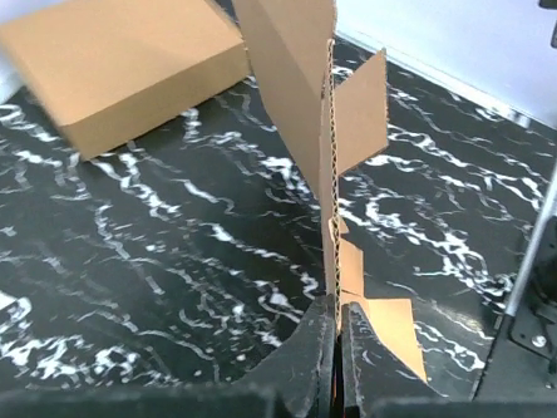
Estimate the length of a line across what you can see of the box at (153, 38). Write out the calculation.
True span: about 26.2 cm
Opposite edges: (36, 97), (218, 6)
Apparent span = sqrt((218 - 36)^2 + (97 - 6)^2) = 203 px
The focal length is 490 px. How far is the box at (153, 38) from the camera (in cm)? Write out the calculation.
Depth = focal length * true span / apparent span = 490 * 26.2 / 203 = 63.2 cm
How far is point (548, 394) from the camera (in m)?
0.578
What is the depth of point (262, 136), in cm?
67.1
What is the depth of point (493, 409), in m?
0.038
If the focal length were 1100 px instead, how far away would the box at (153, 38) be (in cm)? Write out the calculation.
Depth = focal length * true span / apparent span = 1100 * 26.2 / 203 = 142.0 cm
